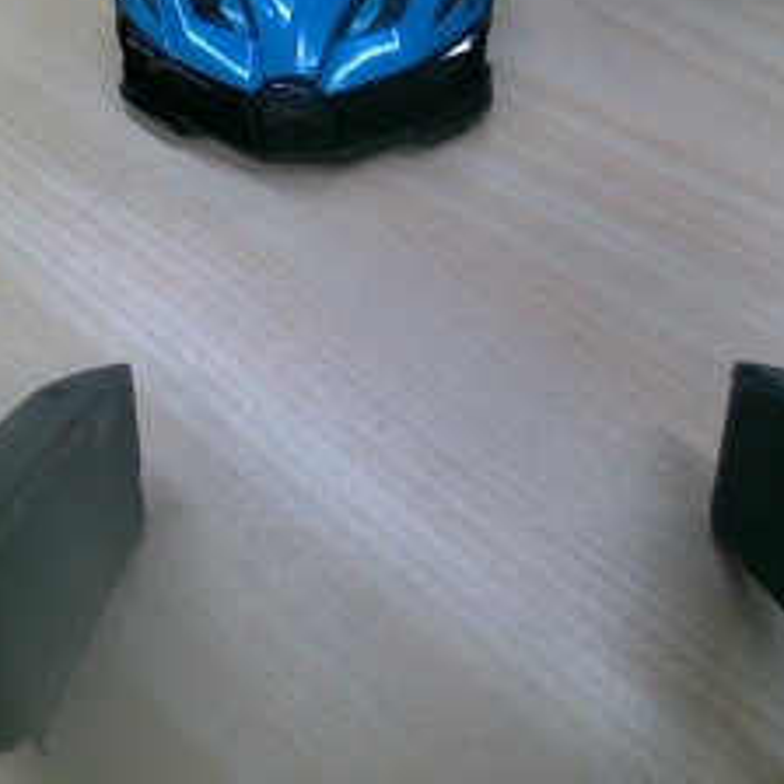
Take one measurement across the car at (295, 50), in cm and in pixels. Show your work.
Physical size ≈ 6.3 cm
Endpoints: (120, 50), (488, 50)
Apparent size = 488 - 120 = 368 px
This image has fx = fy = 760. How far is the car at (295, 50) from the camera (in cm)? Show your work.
Distance = focal length × physical size / apparent size = 760 × 6.3 / 368 = 13.0 cm
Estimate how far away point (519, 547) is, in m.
0.101
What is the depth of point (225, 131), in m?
0.129
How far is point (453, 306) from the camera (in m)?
0.120
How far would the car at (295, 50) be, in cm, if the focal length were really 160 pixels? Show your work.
Distance = focal length × physical size / apparent size = 160 × 6.3 / 368 = 2.7 cm
